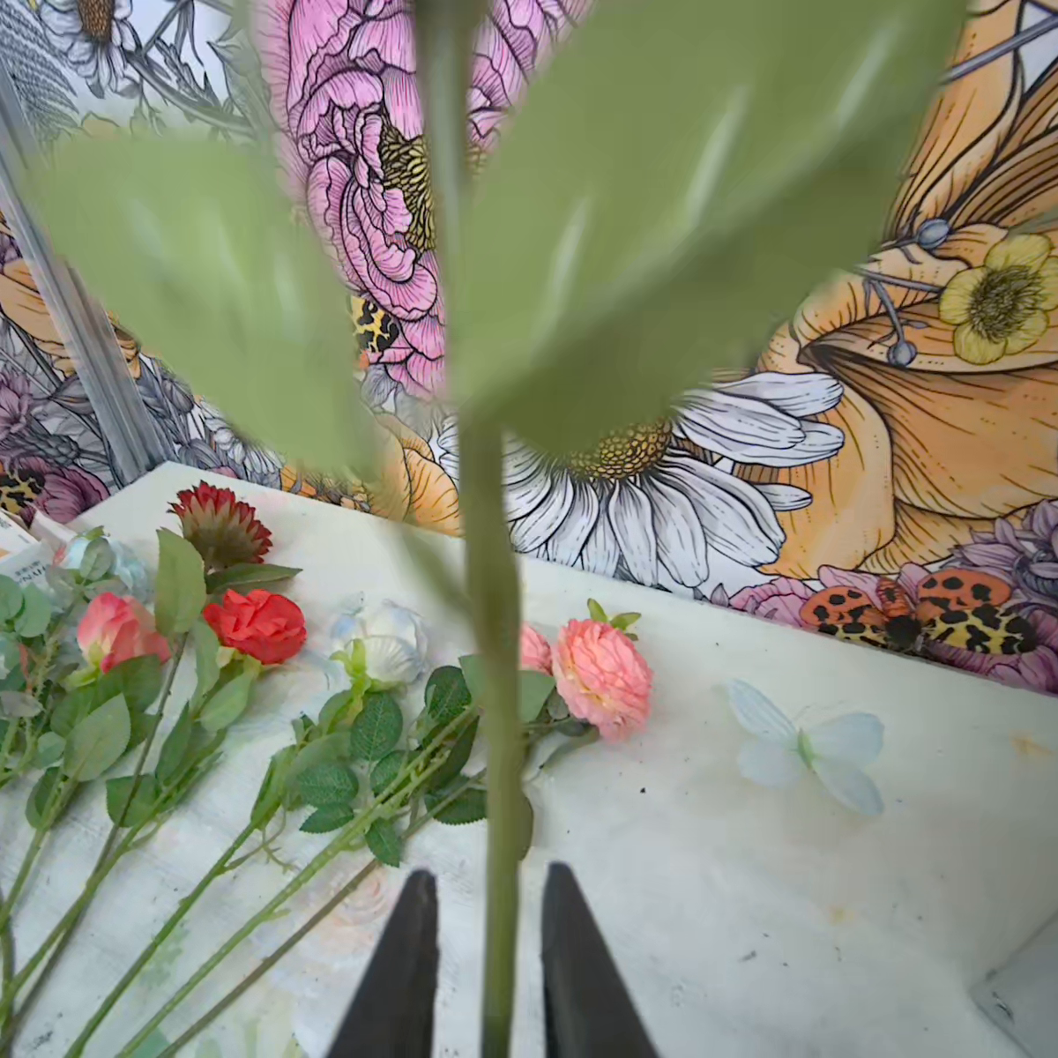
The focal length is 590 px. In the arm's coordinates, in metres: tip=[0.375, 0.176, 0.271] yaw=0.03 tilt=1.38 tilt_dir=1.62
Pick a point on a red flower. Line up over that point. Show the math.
Red flower: at (256, 623)
Going straight down, the gripper lands: below the image
Gap right in the image ≈ -0.197 m
Gap up in the image ≈ 0.290 m
Image right, in the arm's axes = (cos(yaw), sin(yaw)) = (cos(0.03), sin(0.03)) = (1.000, 0.030)
Image up, in the arm's axes = (-sin(yaw), cos(yaw)) = (-0.030, 1.000)
Move = gap right × image right + gap up × image up = -0.197 × (1.000, 0.030) + 0.290 × (-0.030, 1.000) = (-0.206, 0.284) m
Goal = tip + move = (0.375, 0.176) + (-0.206, 0.284) = (0.169, 0.460) m
Length of the move = √((-0.206)² + 0.284²) = 0.351 m
Lined up before moving (within 0.02 m)? 0.351 ≥ 0.02, so no
